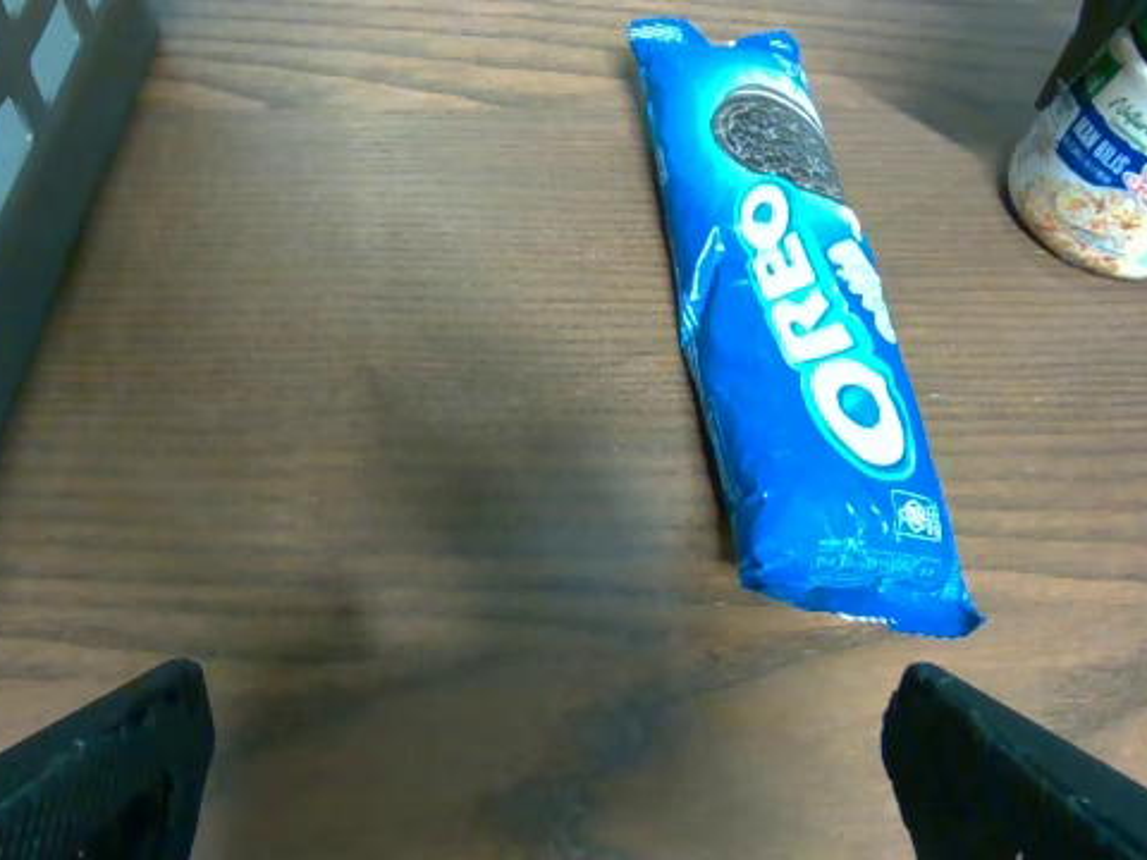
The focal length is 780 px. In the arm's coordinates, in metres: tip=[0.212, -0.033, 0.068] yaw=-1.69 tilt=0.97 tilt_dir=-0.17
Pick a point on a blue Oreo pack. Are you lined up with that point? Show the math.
Blue Oreo pack: at (789, 345)
Going straight down, the gripper lands at: (507, 774)
Gap right in the image ≈ 0.066 m
Gap up in the image ≈ 0.097 m
Image right, in the arm's axes = (cos(yaw), sin(yaw)) = (cos(-1.69), sin(-1.69)) = (-0.119, -0.993)
Image up, in the arm's axes = (-sin(yaw), cos(yaw)) = (0.993, -0.119)
Move = gap right * image right + gap up * image up = 0.066 * (-0.119, -0.993) + 0.097 * (0.993, -0.119) = (0.088, -0.077) m
Goal = tip + move = (0.212, -0.033) + (0.088, -0.077) = (0.300, -0.110) m
Distance to move = sqrt(0.088^2 + (-0.077)^2) = 0.117 m
Lined up (within 0.02 m)? 0.117 >= 0.02, so no
